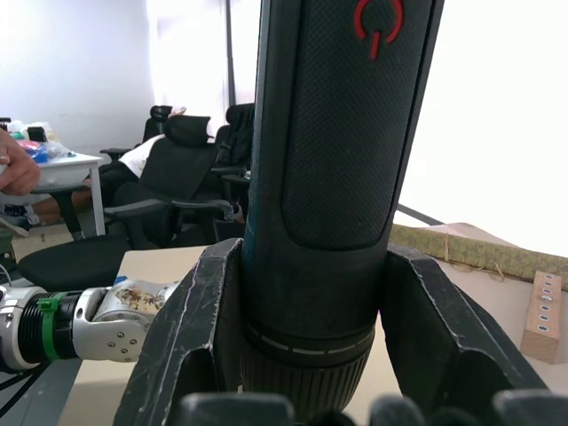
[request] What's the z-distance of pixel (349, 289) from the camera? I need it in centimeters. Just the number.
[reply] 7.7
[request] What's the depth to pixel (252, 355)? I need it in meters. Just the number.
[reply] 0.087
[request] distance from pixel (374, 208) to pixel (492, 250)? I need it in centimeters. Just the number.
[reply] 69.1
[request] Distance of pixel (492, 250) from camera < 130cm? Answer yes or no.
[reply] yes
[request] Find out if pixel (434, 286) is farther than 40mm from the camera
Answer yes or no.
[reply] yes
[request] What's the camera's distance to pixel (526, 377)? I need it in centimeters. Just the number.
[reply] 5.5
